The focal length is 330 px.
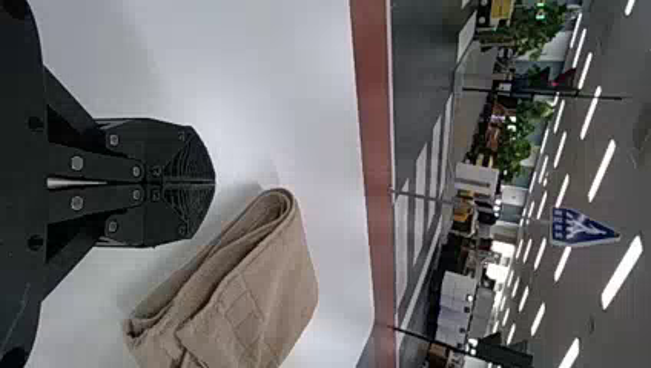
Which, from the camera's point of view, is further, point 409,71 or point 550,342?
point 550,342

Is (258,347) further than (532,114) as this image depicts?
No

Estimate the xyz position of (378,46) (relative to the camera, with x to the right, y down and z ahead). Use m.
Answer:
(0.453, -1.169, 2.846)

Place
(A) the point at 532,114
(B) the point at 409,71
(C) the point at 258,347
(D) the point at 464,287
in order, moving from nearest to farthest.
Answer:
(C) the point at 258,347 < (B) the point at 409,71 < (D) the point at 464,287 < (A) the point at 532,114

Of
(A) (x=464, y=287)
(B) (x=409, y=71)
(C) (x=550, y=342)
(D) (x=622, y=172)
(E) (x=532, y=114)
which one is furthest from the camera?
(E) (x=532, y=114)

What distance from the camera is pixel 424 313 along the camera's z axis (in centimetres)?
799.2

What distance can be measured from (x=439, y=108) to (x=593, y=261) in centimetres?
347.9

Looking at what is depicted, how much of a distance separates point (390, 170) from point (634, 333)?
3417 millimetres

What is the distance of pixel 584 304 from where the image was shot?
5.31 m

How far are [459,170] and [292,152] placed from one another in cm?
782.6

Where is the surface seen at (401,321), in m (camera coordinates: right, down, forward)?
(1.324, 2.426, 5.787)

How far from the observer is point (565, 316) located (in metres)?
5.99

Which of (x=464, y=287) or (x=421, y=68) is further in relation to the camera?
(x=464, y=287)

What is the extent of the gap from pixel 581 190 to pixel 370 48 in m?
6.54

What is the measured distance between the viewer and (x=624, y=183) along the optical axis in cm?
482.7

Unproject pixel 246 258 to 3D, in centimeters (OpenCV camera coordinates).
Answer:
(-7.3, 7.0, 30.7)

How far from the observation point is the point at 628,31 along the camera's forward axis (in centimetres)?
592.2

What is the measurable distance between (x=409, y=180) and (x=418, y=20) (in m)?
1.98

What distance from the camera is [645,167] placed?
4267 mm

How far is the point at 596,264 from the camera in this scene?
16.986 feet

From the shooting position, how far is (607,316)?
4.56 meters

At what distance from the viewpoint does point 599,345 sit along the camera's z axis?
15.109 feet

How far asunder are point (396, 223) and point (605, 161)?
4211mm
